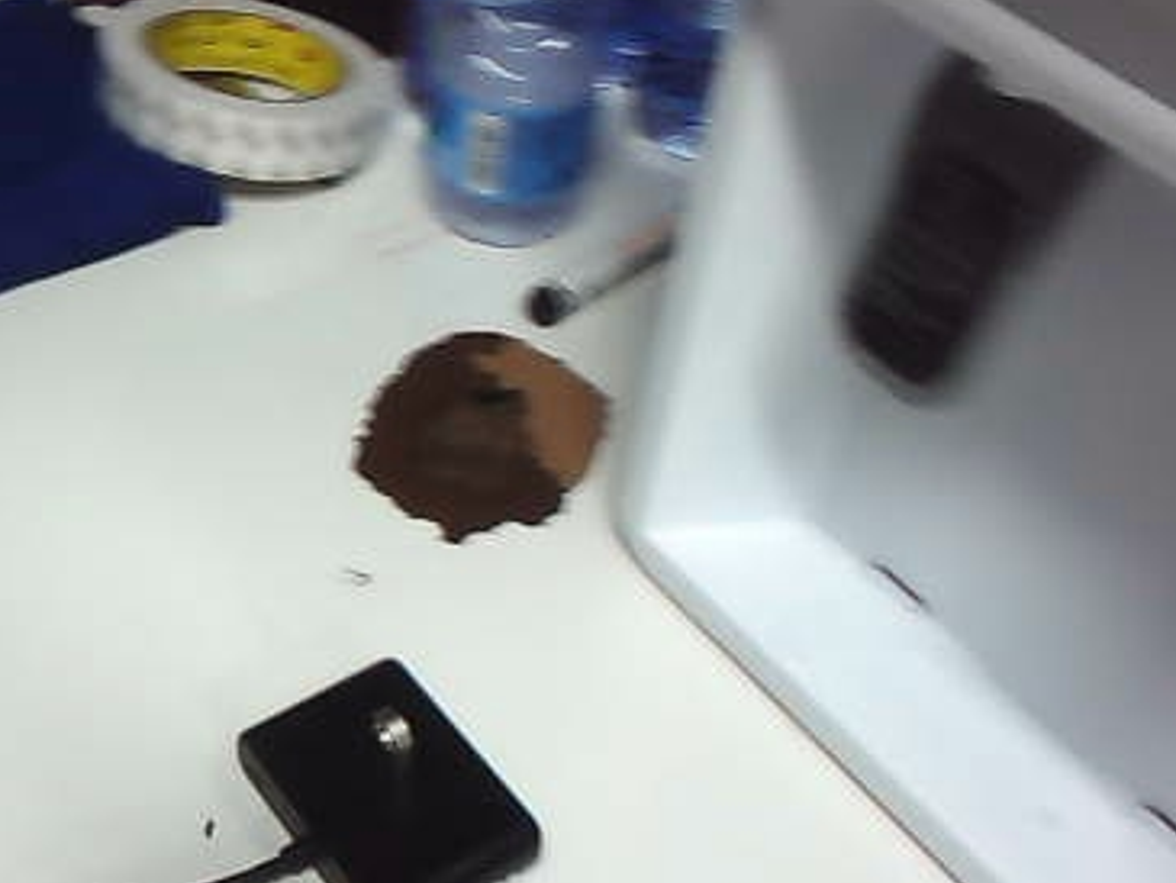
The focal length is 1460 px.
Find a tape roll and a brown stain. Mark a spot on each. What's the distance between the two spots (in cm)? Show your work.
Tape roll: pixel (243, 88), depth ~ 61.3 cm
Brown stain: pixel (488, 426), depth ~ 50.4 cm
Gap in the image plane ~ 18.2 cm
Depth gap = 61.3 - 50.4 = 10.9 cm
Straight-line distance = sqrt(gap in the image plane**2 + depth gap**2) = sqrt(18.2**2 + 10.9**2) = 21.2 cm
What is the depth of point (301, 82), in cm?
61.1
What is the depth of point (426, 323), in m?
0.541
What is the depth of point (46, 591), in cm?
45.4
